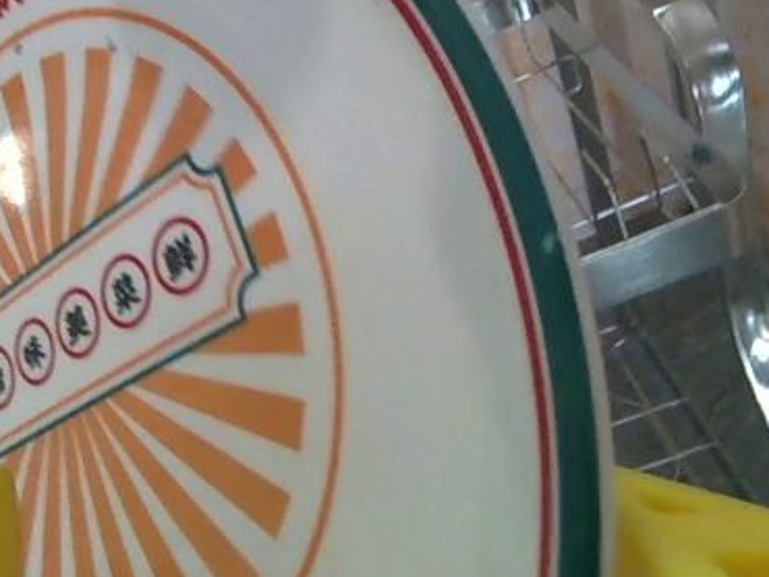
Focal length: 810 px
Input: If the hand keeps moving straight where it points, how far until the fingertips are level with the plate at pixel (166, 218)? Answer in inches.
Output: 1.3 in
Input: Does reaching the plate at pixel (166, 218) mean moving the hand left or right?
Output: left
